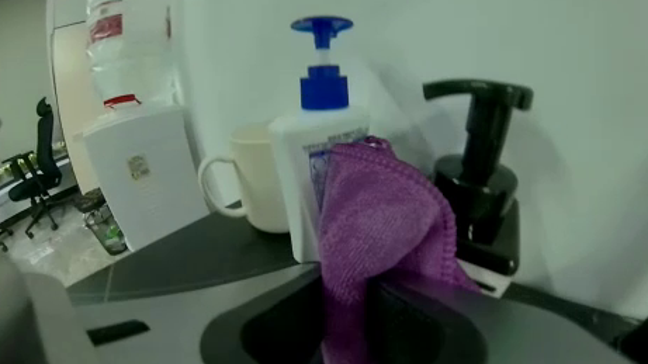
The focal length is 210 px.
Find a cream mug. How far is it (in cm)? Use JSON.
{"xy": [252, 162], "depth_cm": 15.4}
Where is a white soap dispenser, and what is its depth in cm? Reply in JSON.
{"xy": [302, 138], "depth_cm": 11.3}
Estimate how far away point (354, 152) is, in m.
0.111
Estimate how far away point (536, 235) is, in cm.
11.5
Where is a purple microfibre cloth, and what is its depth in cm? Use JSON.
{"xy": [384, 218], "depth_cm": 9.4}
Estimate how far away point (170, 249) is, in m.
0.163
